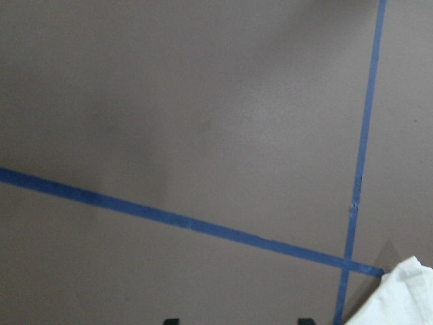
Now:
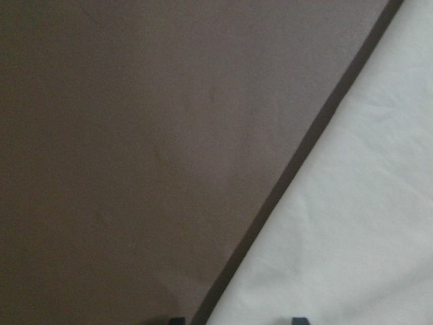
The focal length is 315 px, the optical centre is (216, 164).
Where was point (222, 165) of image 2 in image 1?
out of view
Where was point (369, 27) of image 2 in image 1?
out of view
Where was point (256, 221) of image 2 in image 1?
out of view
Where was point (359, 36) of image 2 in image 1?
out of view
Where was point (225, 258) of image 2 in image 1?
out of view
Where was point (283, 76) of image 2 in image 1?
out of view
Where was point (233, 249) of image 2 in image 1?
out of view
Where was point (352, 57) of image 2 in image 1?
out of view
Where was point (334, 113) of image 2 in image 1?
out of view
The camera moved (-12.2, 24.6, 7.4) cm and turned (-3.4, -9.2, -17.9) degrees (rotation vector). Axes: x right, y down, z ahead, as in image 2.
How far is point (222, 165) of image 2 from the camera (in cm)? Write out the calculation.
Match in image 1: out of view, so can't triangulate
Depth ≈ 16.2 cm
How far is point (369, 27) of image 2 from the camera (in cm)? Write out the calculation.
Match in image 1: out of view, so can't triangulate
Depth ≈ 18.0 cm
